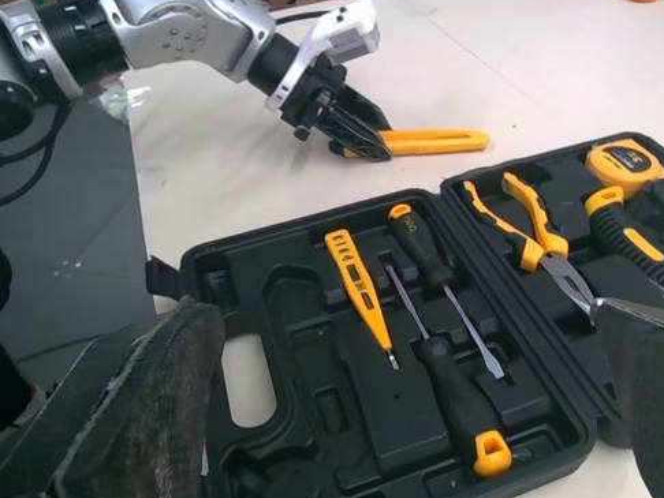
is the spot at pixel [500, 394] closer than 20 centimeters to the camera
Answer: No
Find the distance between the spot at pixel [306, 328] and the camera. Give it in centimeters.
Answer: The spot at pixel [306, 328] is at a depth of 34.9 centimeters.
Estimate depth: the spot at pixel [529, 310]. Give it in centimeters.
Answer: The spot at pixel [529, 310] appears at a camera distance of 31.5 centimeters.
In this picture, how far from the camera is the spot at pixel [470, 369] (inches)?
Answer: From the viewpoint of this photo, the spot at pixel [470, 369] is 11.9 inches away.
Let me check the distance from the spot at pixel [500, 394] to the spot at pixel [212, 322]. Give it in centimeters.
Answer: The distance from the spot at pixel [500, 394] to the spot at pixel [212, 322] is 22.4 centimeters.
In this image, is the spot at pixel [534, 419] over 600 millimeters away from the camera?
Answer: No
